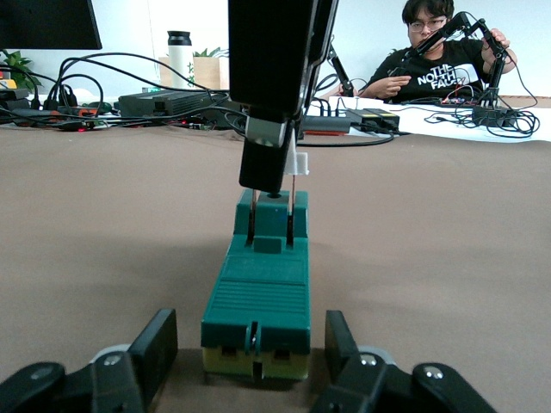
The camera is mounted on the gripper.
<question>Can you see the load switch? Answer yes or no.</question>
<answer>Yes</answer>
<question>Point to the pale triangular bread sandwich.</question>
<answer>No pale triangular bread sandwich visible</answer>
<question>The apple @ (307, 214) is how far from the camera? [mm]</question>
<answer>Not in frame</answer>
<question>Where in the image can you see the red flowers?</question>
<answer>Not in view</answer>
